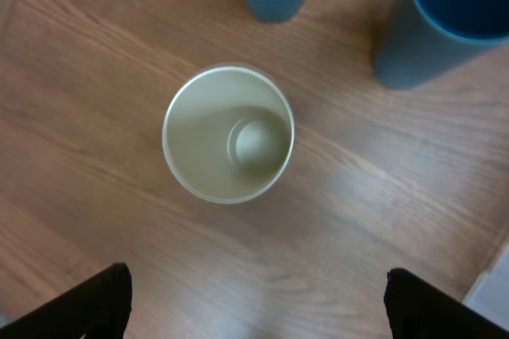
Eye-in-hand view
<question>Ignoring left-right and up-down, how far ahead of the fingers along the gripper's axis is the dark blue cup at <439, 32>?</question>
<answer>5.2 inches</answer>
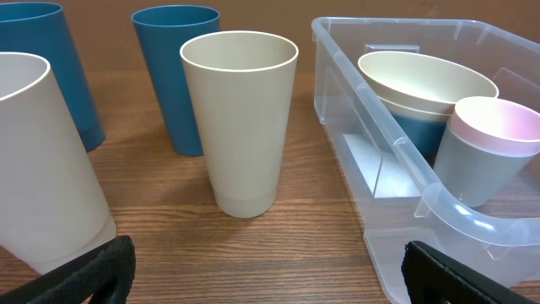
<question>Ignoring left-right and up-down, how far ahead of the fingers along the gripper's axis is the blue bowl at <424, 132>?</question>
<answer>8.9 inches</answer>
